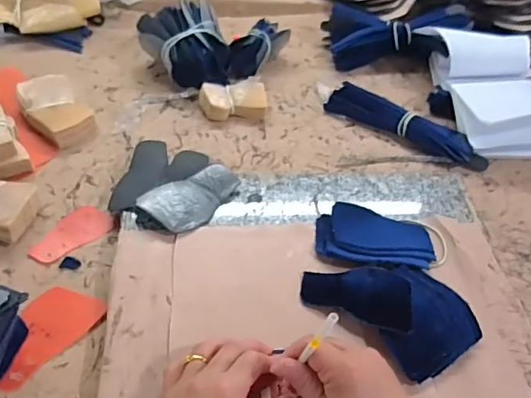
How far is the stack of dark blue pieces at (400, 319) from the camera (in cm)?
46.8
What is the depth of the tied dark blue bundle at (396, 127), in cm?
66.1
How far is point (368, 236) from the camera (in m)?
0.515
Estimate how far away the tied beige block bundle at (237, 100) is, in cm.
66.6
